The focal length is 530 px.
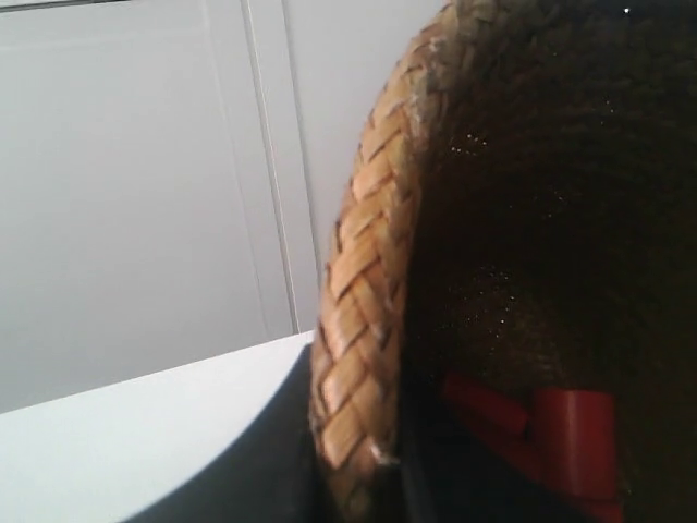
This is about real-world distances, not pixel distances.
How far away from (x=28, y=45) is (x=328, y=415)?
25.88 inches

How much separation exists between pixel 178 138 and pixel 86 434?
34.9 cm

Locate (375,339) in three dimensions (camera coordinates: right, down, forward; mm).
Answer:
(4, 15, 80)

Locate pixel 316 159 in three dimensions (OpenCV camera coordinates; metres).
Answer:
(-0.041, -0.107, 0.737)

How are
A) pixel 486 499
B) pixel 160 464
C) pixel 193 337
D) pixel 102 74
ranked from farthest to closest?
pixel 193 337 > pixel 102 74 > pixel 160 464 > pixel 486 499

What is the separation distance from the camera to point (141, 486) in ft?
1.502

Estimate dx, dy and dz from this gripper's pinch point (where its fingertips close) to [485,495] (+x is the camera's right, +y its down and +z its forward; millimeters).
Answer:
(15, -1, -56)

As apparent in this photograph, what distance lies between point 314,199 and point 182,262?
0.200 m

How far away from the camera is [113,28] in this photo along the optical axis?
1.991ft

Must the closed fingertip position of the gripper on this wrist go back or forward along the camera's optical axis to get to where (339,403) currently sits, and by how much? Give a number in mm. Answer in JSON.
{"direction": "back", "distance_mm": 42}

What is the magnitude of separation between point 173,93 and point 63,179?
0.167 m

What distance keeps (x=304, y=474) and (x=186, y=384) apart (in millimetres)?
558

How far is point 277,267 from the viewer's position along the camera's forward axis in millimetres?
786

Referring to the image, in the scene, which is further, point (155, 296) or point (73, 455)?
point (155, 296)

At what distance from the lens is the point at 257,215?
2.436 feet

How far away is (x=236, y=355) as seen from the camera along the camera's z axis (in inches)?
24.63

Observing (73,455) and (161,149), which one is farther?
(161,149)

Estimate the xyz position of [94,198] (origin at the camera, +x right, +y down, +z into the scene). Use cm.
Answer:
(-31.2, -4.8, 66.8)

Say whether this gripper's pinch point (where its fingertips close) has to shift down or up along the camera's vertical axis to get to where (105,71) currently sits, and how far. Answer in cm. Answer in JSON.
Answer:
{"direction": "up", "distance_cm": 22.2}

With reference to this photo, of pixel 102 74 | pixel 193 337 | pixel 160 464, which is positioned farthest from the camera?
pixel 193 337

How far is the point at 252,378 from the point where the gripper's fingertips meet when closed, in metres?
0.490

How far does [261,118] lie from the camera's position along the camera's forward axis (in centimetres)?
69.6

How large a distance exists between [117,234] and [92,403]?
219mm

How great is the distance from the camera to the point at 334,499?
0.241ft

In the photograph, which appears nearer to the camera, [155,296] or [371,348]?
[371,348]

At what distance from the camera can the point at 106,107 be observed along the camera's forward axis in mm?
633

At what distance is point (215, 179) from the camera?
0.706 metres
